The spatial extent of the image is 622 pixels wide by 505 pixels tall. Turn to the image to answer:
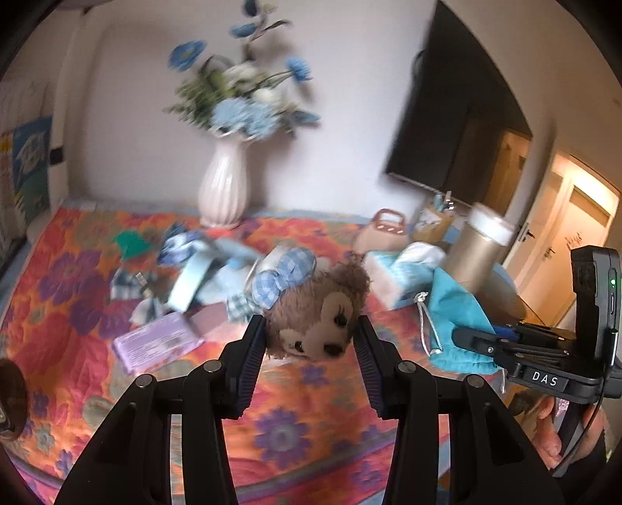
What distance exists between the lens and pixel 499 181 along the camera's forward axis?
73.4cm

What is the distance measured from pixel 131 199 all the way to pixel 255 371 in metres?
0.49

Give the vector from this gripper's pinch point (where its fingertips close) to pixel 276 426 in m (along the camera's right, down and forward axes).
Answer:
(-0.027, 0.107, 0.035)

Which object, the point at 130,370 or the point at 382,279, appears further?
the point at 382,279

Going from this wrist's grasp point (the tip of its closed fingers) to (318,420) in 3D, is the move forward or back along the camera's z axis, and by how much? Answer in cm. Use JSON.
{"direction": "forward", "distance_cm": 4.9}

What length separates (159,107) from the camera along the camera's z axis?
0.32 m

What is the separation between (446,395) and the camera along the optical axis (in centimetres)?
6.3

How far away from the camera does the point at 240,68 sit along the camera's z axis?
269mm

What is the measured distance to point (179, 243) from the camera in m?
0.26

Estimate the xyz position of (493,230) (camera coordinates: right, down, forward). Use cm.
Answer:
(22.7, -3.5, 22.7)

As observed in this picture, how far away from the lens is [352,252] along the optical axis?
0.46 meters

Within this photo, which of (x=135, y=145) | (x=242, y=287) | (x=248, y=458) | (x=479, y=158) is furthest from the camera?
(x=479, y=158)

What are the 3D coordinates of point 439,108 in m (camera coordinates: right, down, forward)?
(0.322, -0.372, 0.436)

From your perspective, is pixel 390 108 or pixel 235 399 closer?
pixel 235 399

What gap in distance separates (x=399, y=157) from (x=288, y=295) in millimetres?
511

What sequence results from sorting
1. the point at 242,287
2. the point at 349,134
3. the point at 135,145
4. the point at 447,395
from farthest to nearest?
the point at 349,134
the point at 135,145
the point at 242,287
the point at 447,395

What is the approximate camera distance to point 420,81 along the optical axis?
1.257ft

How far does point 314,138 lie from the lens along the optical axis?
19.49 inches

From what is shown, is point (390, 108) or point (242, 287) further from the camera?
point (390, 108)

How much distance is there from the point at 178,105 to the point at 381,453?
0.53m

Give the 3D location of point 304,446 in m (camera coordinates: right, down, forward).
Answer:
(-0.003, 0.156, 0.154)

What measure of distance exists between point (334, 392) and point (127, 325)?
225 millimetres

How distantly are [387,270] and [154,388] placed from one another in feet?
1.07

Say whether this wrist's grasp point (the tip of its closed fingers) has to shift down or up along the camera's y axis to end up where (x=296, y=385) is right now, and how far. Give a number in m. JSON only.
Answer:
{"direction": "down", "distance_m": 0.086}

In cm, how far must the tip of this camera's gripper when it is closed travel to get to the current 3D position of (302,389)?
11.5

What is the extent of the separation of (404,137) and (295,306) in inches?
20.36

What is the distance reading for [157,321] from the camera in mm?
191
